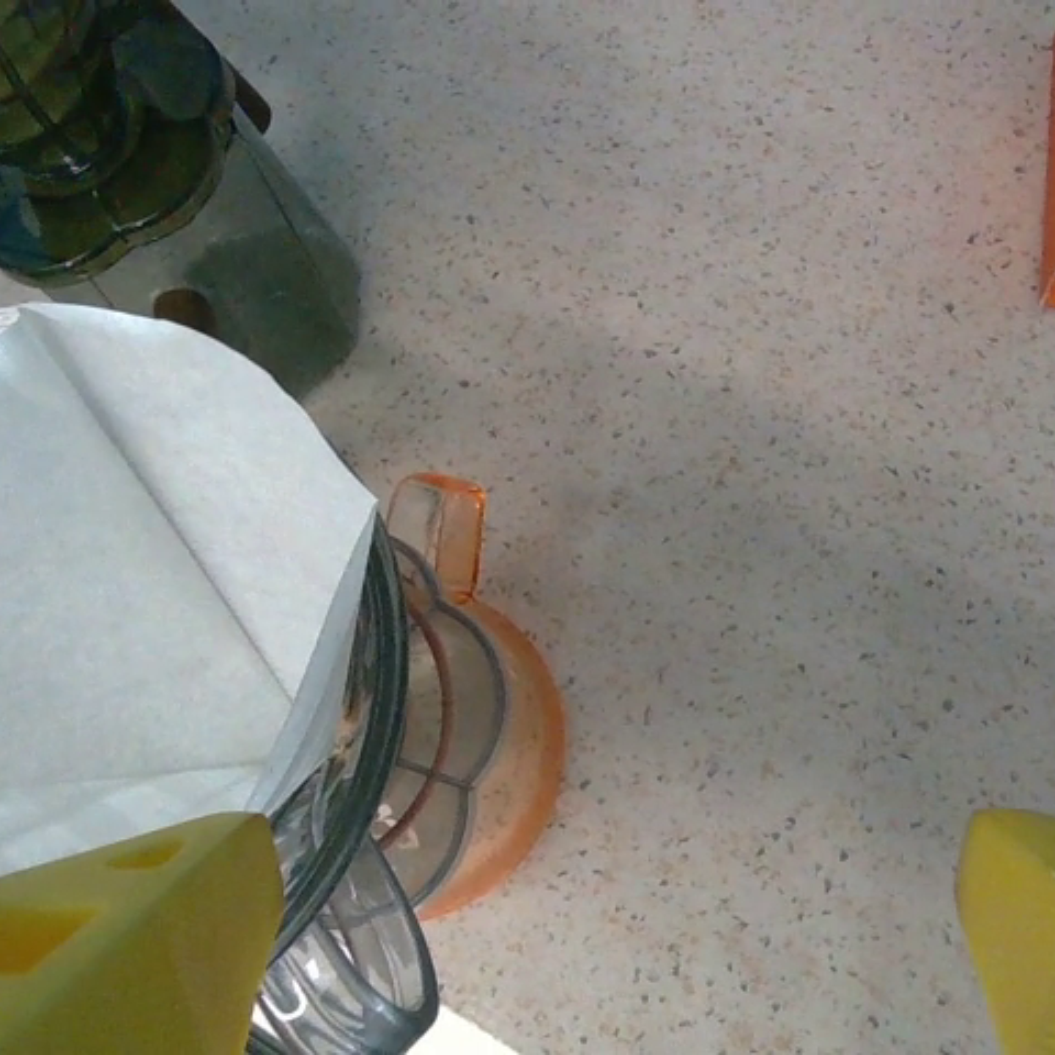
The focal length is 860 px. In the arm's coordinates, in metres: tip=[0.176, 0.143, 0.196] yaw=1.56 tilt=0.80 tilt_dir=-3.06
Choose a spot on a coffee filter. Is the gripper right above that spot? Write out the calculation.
Coffee filter: at (108, 550)
Where the gripper would land: (676, 845)
Error right in the image ≈ -0.093 m
Error up in the image ≈ 0.050 m
Image right, in the arm's axes = (cos(yaw), sin(yaw)) = (cos(1.56), sin(1.56)) = (0.011, 1.000)
Image up, in the arm's axes = (-sin(yaw), cos(yaw)) = (-1.000, 0.011)
Move = error right * image right + error up * image up = -0.093 * (0.011, 1.000) + 0.050 * (-1.000, 0.011) = (-0.051, -0.092) m
New position = tip + move = (0.176, 0.143) + (-0.051, -0.092) = (0.125, 0.051) m
Length of the move = sqrt((-0.051)^2 + (-0.092)^2) = 0.105 m
Lined up (within 0.02 m)? 0.105 >= 0.02, so no
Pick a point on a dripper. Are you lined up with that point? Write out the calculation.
Dripper: at (473, 757)
Where the gripper would land: (676, 845)
Error right in the image ≈ -0.043 m
Error up in the image ≈ 0.021 m
Image right, in the arm's axes = (cos(yaw), sin(yaw)) = (cos(1.56), sin(1.56)) = (0.011, 1.000)
Image up, in the arm's axes = (-sin(yaw), cos(yaw)) = (-1.000, 0.011)
Move = error right * image right + error up * image up = -0.043 * (0.011, 1.000) + 0.021 * (-1.000, 0.011) = (-0.021, -0.043) m
New position = tip + move = (0.176, 0.143) + (-0.021, -0.043) = (0.155, 0.100) m
Length of the move = sqrt((-0.021)^2 + (-0.043)^2) = 0.048 m
Lined up (within 0.02 m)? 0.048 >= 0.02, so no
